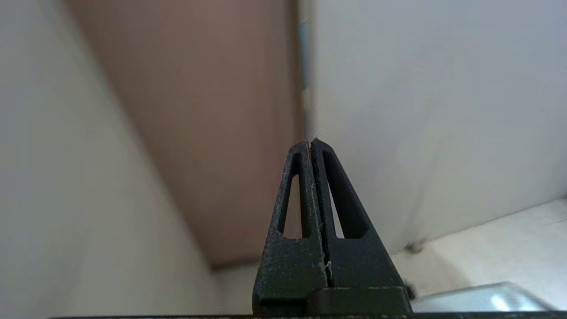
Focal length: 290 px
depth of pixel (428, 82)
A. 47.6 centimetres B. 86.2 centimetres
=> A.
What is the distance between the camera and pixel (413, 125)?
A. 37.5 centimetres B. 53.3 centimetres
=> B.
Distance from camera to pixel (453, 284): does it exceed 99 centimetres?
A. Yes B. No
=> B.
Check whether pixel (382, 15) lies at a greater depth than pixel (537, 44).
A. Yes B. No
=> B.
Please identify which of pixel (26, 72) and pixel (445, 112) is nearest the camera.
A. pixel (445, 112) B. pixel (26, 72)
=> B.
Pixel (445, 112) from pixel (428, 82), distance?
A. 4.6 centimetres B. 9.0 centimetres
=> B.
